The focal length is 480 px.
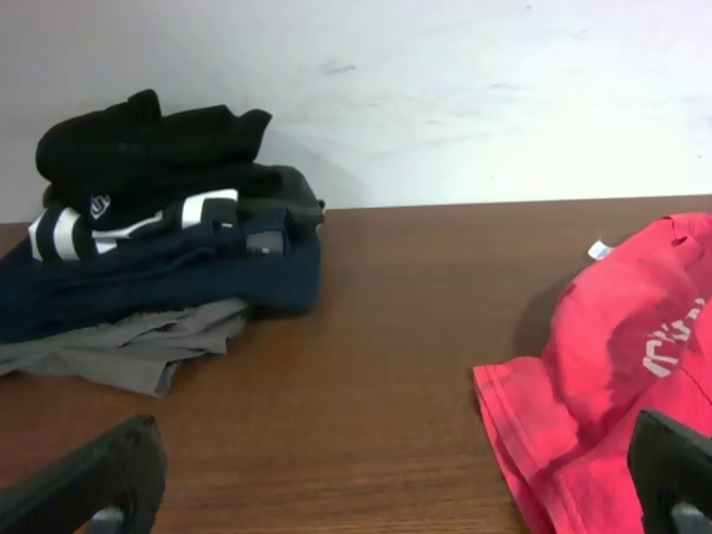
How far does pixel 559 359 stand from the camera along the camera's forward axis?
319 mm

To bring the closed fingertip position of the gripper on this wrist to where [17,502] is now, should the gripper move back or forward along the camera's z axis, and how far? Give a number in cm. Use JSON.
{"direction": "back", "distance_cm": 2.9}

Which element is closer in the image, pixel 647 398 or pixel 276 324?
pixel 647 398

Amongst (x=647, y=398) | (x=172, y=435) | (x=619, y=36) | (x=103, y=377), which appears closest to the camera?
(x=647, y=398)

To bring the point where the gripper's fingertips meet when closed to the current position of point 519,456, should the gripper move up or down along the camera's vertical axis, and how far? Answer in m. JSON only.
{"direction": "down", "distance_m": 0.078}

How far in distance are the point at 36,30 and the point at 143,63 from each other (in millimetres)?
112

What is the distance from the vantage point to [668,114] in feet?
1.807

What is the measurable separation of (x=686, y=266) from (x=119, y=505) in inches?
18.60

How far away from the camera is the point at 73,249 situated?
1.313 feet

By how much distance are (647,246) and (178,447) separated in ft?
1.417

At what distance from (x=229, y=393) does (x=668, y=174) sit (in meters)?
0.585

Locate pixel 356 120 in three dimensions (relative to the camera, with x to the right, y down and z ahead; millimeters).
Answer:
(2, -175, 580)

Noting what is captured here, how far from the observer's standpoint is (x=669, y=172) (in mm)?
585

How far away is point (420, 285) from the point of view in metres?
0.455

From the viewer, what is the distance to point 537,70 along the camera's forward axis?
53.7cm

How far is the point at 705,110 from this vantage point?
54.4 centimetres

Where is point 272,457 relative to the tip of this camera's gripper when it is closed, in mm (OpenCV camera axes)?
(-59, 83, 205)

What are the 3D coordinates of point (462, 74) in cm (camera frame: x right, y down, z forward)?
(12.3, -22.2, 54.6)

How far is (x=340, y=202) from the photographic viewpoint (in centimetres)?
63.3

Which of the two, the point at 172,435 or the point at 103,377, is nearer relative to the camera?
the point at 172,435

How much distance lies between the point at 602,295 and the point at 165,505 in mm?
333

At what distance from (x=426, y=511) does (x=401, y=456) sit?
3.9cm

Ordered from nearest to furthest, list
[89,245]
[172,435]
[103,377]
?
1. [172,435]
2. [103,377]
3. [89,245]

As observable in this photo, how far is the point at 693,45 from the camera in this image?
1.675ft

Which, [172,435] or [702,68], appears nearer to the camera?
[172,435]

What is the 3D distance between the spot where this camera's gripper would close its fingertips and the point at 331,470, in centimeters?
21.2

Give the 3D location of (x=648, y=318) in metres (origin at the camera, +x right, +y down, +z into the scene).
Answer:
(0.228, 0.040, 0.354)
